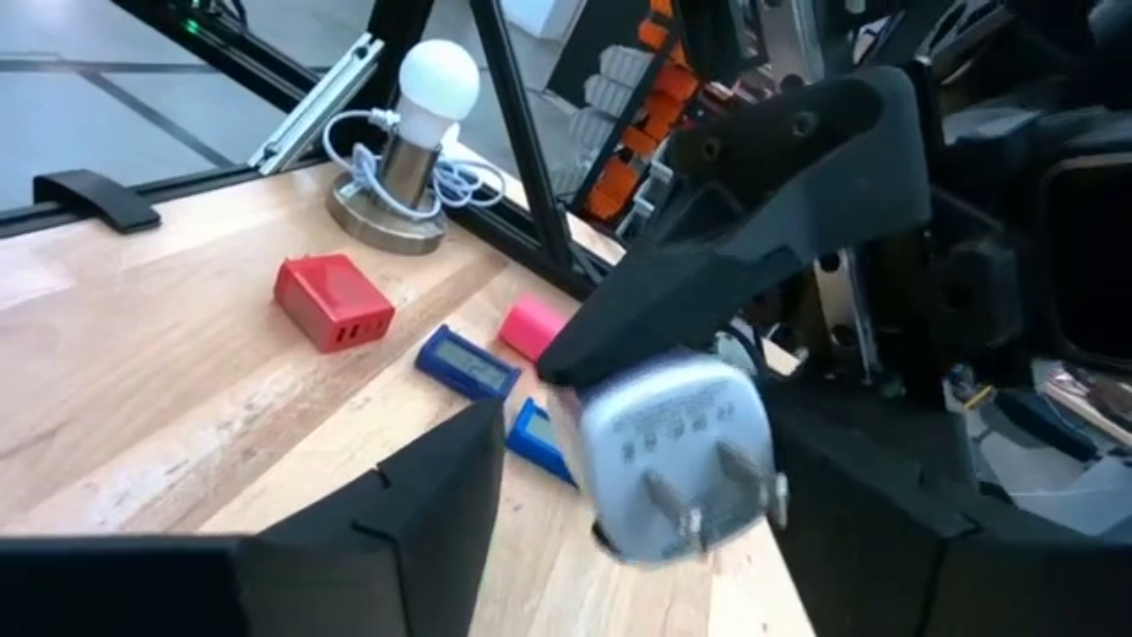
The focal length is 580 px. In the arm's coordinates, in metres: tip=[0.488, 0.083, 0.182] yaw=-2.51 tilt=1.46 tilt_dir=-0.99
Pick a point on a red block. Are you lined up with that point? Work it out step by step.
Red block: at (328, 298)
Spot straight below the gripper: (624, 420)
Gap right in the image ≈ -0.100 m
Gap up in the image ≈ 0.209 m
Image right, in the arm's axes = (cos(yaw), sin(yaw)) = (cos(-2.51), sin(-2.51)) = (-0.807, -0.590)
Image up, in the arm's axes = (-sin(yaw), cos(yaw)) = (0.590, -0.807)
Move = gap right × image right + gap up × image up = -0.100 × (-0.807, -0.590) + 0.209 × (0.590, -0.807) = (0.204, -0.110) m
New position = tip + move = (0.488, 0.083) + (0.204, -0.110) = (0.692, -0.027) m
Length of the move = √(0.204² + (-0.110)²) = 0.232 m
Lined up (within 0.02 m)? 0.232 ≥ 0.02, so no
